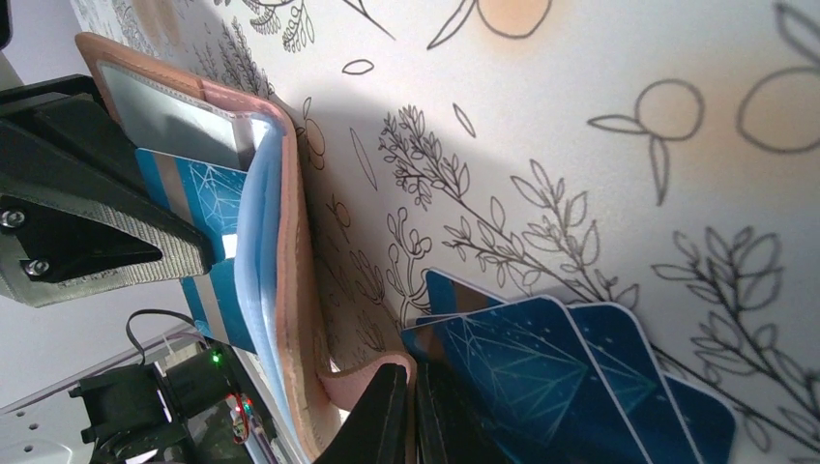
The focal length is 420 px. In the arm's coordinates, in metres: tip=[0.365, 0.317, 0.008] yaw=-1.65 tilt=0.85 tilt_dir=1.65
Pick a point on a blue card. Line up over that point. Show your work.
Blue card: at (704, 410)
Going straight down, the gripper lands at: (420, 383)
Error right in the picture ≈ 0.046 m
Error up in the picture ≈ 0.034 m, after correcting for the viewing angle (in raw pixels, the point is below the landing spot)
Picture right, in the arm's axes = (cos(yaw), sin(yaw)) = (cos(-1.65), sin(-1.65)) = (-0.079, -0.997)
Picture up, in the arm's axes = (-sin(yaw), cos(yaw)) = (0.997, -0.079)
Move = error right × picture right + error up × picture up = 0.046 × (-0.079, -0.997) + 0.034 × (0.997, -0.079) = (0.030, -0.049) m
Target = tip + move = (0.365, 0.317) + (0.030, -0.049) = (0.395, 0.268) m
Length of the move = √(0.030² + (-0.049)²) = 0.057 m
Already lined up (within 0.02 m)? 0.057 ≥ 0.02, so no
